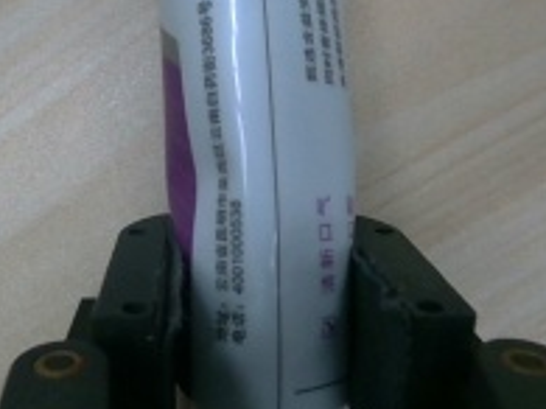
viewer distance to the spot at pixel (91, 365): 65mm
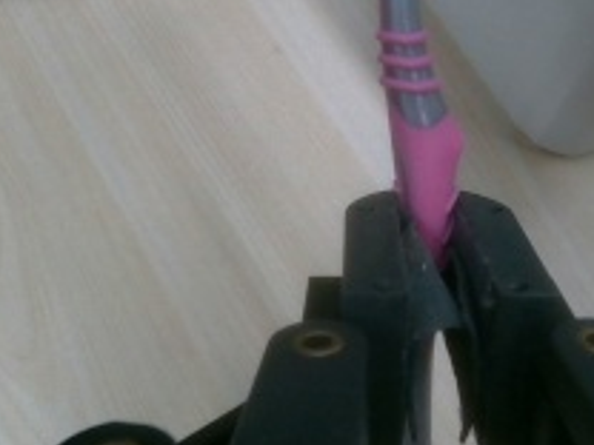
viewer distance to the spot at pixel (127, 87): 238mm
